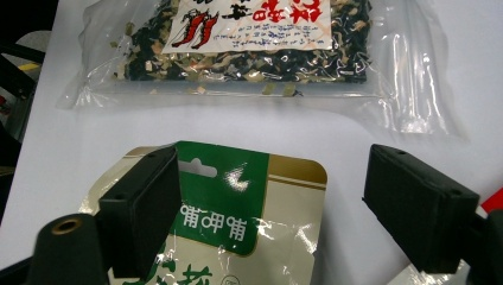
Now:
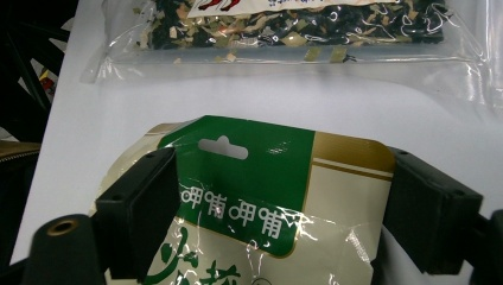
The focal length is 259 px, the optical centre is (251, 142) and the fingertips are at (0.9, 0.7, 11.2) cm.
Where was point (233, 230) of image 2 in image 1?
[205, 236]
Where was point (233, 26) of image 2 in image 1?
[202, 63]
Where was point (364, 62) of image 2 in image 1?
[309, 96]
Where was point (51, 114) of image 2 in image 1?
[25, 139]
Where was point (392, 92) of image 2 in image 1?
[331, 119]
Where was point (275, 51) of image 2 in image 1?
[239, 85]
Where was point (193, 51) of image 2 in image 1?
[168, 83]
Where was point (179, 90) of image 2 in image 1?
[154, 117]
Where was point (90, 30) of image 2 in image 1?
[66, 59]
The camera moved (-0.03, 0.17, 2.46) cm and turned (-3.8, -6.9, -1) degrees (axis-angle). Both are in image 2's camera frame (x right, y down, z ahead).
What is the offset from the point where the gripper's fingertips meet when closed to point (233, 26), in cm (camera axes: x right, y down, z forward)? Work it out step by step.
Match in image 1: (202, 63)
Lens distortion: small
With the camera's turn undone = (202, 63) rotated by (3.8, 6.9, 1) degrees = (235, 45)
Parallax in y = 45 - 26 = 19 px
Pixels from centre = 45 - 142 = -97 px
Depth = (focal length * move down - pixels from centre * move ahead) / parallax = (259 * 0.17 - (-97) * 2.46) / 19 = (44.03 - (-238.62)) / 19 = 282.65 / 19 = 14.9 cm
Right of the camera = (x - centre x) * depth / focal length = (233 - 251) * 14.9 / 259 = -1.0 cm
Down from the camera = (y - centre y) * depth / focal length = (26 - 142) * 14.9 / 259 = -6.7 cm
Offset = (right, down, depth) - fingertips = (-1.0, -6.7, 14.9) - (0.9, 0.7, 11.2) = (-1.9, -7.4, 3.7) cm
Would closing now pinch that exact spot? no
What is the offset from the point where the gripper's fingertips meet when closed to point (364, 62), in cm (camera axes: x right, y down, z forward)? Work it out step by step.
Match in image 1: (309, 96)
Lens distortion: small
With the camera's turn undone = (309, 96) rotated by (3.8, 6.9, 1) degrees = (345, 77)
Parallax in x = 345 - 364 = -19 px
Pixels from centre = 345 - 251 = 94 px
Depth = (focal length * move right - pixels from centre * move ahead) / parallax = (259 * (-0.03) - 94 * 2.46) / (-19) = (-7.77 - 231.24) / (-19) = -239.01 / (-19) = 12.6 cm
Right of the camera = (x - centre x) * depth / focal length = (364 - 251) * 12.6 / 259 = 5.5 cm
Down from the camera = (y - centre y) * depth / focal length = (62 - 142) * 12.6 / 259 = -3.9 cm
Offset = (right, down, depth) - fingertips = (5.5, -3.9, 12.6) - (0.9, 0.7, 11.2) = (4.6, -4.6, 1.4) cm
Would closing now pinch that exact spot? no
